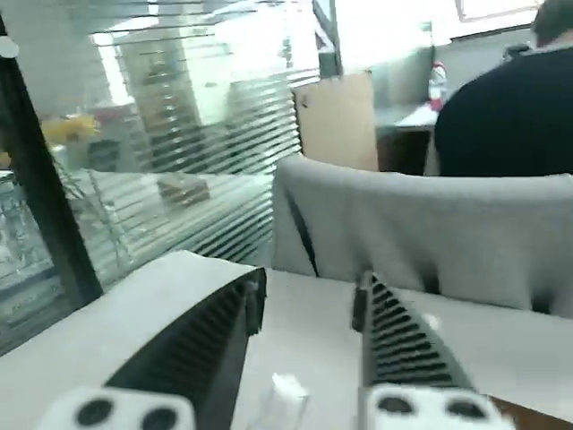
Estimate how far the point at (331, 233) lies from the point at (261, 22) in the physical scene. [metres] ~0.719 m
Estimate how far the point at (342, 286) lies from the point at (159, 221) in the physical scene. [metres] ~0.455 m
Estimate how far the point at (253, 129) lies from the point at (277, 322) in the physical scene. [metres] ~0.641 m
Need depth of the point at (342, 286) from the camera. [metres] ~0.570 m
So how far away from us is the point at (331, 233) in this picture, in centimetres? ~55.3 cm
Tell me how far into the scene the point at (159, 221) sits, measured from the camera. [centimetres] ~84.7 cm
